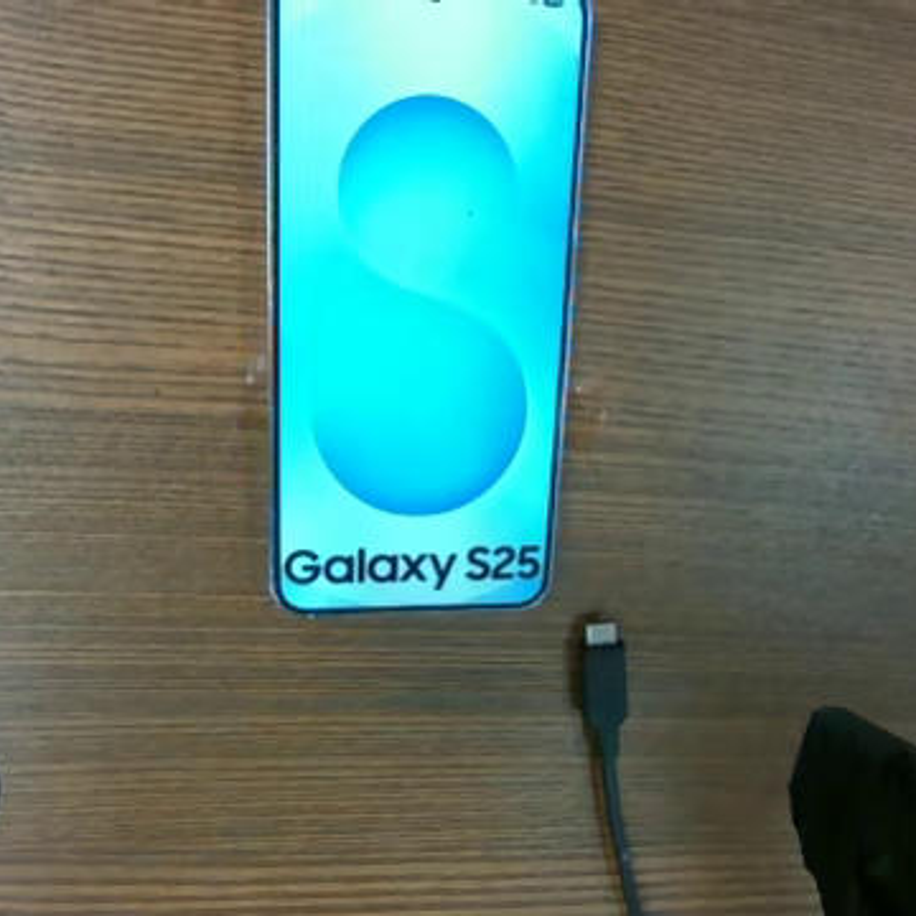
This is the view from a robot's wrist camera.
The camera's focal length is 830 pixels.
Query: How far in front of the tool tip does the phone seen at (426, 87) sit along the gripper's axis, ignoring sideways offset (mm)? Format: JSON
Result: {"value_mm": 126}
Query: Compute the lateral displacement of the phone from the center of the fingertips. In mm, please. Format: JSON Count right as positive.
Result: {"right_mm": 6}
